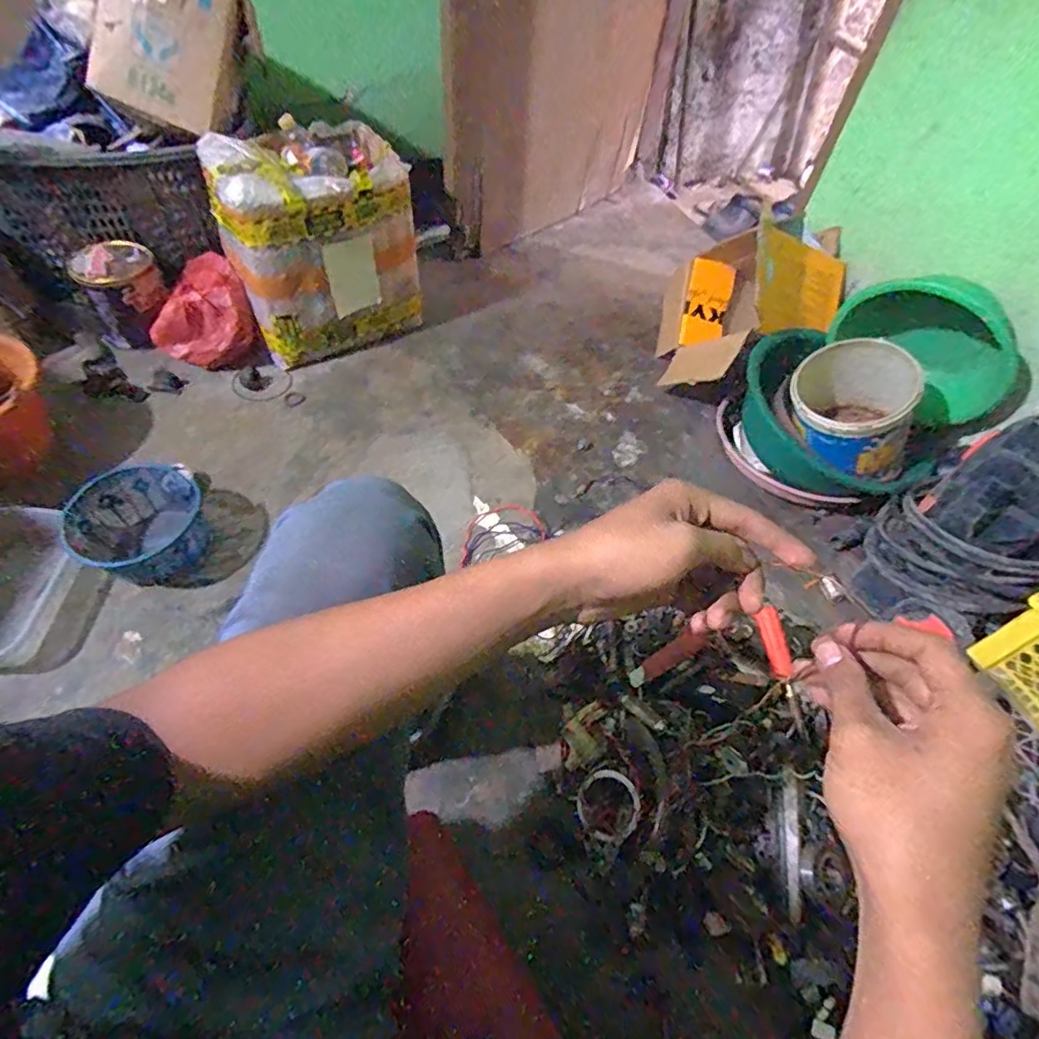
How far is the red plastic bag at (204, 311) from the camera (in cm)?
116.3
